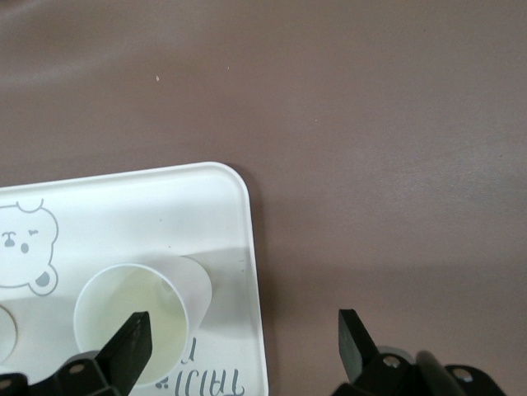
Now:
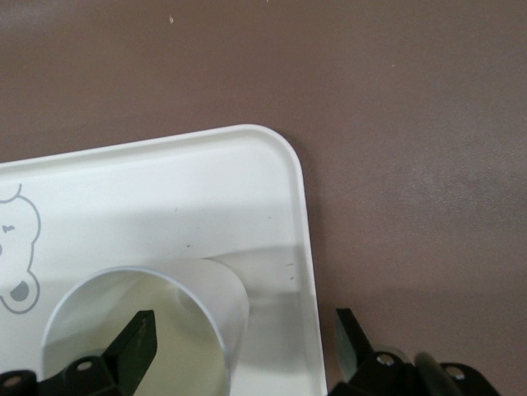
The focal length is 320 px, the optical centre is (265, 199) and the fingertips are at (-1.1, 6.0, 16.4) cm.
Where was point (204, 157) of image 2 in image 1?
[181, 183]
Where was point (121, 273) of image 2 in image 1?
[121, 267]
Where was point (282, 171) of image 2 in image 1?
[235, 195]
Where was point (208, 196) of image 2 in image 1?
[184, 211]
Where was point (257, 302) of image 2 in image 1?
[217, 287]
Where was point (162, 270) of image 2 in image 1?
[151, 265]
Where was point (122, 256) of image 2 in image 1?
[121, 254]
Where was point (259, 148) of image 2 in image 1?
[220, 178]
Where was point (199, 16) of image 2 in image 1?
[178, 76]
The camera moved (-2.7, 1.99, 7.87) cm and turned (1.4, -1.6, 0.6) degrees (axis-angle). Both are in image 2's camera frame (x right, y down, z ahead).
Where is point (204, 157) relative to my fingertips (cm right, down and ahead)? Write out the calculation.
In image 1: (181, 183)
Lens distortion: small
Without the rotation = (181, 183) rotated by (-1.4, 1.6, -0.6) degrees = (190, 192)
Shift in y = 192 - 157 = 35 px
Pixels from centre = 192 - 199 = -7 px
Depth = (focal length * move down - pixels from centre * move ahead) / shift = (320 * 1.99 - (-7) * 7.87) / 35 = (636.8 - (-55.09)) / 35 = 691.89 / 35 = 19.8 cm
Right of the camera = (x - centre x) * depth / focal length = (204 - 265) * 19.8 / 320 = -3.8 cm
Down from the camera = (y - centre y) * depth / focal length = (157 - 199) * 19.8 / 320 = -2.6 cm
Offset = (right, down, depth) - fingertips = (-3.8, -2.6, 19.8) - (-1.1, 6.0, 16.4) = (-2.7, -8.6, 3.4) cm
If I closed now, would that point be between the fingertips? no
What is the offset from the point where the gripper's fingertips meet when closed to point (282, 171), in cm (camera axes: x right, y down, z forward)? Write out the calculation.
In image 1: (235, 195)
Lens distortion: small
Without the rotation = (235, 195) rotated by (-1.4, 1.6, -0.6) degrees = (244, 203)
Shift in x = 244 - 282 = -38 px
Pixels from centre = 244 - 265 = -21 px
Depth = (focal length * move right - pixels from centre * move ahead) / shift = (320 * (-2.7) - (-21) * 7.87) / (-38) = (-864 - (-165.27)) / (-38) = -698.73 / (-38) = 18.4 cm
Right of the camera = (x - centre x) * depth / focal length = (282 - 265) * 18.4 / 320 = 1.0 cm
Down from the camera = (y - centre y) * depth / focal length = (171 - 199) * 18.4 / 320 = -1.6 cm
Offset = (right, down, depth) - fingertips = (1.0, -1.6, 18.4) - (-1.1, 6.0, 16.4) = (2.1, -7.6, 2.0) cm
If I closed now, would that point be between the fingertips? no
